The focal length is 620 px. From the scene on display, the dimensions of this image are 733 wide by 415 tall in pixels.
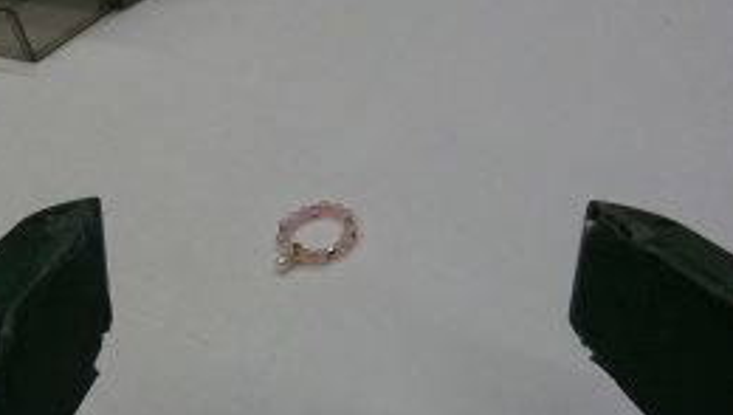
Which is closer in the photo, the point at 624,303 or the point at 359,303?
the point at 624,303

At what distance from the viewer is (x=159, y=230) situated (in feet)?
0.677

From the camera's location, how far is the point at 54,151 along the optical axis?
246 mm

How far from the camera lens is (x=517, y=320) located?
0.176 metres

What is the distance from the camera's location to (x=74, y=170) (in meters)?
0.234

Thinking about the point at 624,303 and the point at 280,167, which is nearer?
the point at 624,303

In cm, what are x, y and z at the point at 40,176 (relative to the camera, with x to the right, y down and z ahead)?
(-13.1, -1.2, 23.2)

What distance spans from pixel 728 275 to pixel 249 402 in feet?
0.372

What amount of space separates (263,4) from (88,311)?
12.32 inches

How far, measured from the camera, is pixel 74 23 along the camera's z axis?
0.333 metres

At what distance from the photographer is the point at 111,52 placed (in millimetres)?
319

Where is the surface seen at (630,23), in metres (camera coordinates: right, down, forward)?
(0.128, -0.091, 0.318)

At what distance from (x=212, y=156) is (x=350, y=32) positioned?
12.4 cm

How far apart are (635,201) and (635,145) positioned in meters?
0.034

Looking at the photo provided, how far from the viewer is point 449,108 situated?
10.31 inches

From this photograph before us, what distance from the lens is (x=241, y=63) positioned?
301 mm

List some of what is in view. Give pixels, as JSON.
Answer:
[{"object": "small pink bead ring", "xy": [317, 238]}]

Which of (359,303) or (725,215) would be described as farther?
(725,215)
